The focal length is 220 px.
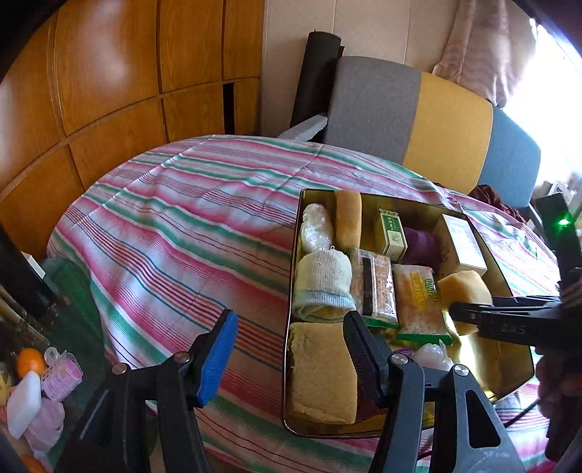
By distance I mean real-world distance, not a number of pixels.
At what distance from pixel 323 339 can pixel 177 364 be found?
0.106 meters

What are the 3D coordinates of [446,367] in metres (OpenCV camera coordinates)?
(0.125, 0.090, 0.128)

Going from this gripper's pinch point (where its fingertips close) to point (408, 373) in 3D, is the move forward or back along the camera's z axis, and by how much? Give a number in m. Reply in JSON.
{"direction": "back", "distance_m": 0.066}

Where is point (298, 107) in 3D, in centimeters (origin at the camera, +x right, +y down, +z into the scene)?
(4.4, -72.6, 93.5)

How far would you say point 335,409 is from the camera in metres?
0.106

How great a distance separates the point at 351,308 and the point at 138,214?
35.6cm

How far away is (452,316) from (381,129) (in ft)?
2.934

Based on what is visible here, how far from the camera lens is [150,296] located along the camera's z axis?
0.213 meters

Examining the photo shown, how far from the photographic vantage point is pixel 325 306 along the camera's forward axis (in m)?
0.185

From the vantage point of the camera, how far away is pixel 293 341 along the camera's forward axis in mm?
150

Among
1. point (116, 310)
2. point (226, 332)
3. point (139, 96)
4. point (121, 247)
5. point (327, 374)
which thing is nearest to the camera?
point (226, 332)

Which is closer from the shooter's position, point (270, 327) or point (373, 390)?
point (373, 390)

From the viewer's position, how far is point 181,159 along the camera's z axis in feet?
1.536

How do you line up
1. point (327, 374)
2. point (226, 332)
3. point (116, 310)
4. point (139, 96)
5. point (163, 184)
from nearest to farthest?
point (226, 332) → point (327, 374) → point (116, 310) → point (163, 184) → point (139, 96)

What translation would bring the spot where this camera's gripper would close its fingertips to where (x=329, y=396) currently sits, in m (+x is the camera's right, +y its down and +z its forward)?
(0.024, 0.050, -0.017)

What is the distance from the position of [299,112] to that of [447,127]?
27.85 inches

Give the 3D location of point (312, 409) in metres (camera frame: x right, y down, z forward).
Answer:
(0.013, 0.090, 0.107)

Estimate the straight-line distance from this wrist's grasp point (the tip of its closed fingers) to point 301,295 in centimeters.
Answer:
5.8

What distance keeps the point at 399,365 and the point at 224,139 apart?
25.11 inches

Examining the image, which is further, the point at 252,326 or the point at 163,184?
the point at 163,184

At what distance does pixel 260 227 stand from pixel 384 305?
189mm

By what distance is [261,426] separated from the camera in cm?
13.9

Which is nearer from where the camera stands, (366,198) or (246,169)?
(366,198)

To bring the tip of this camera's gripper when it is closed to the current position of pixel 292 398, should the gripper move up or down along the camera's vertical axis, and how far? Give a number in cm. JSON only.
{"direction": "down", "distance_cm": 5.1}

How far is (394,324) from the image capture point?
18.7 centimetres

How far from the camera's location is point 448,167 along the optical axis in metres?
0.738

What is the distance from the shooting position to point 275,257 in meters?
0.267
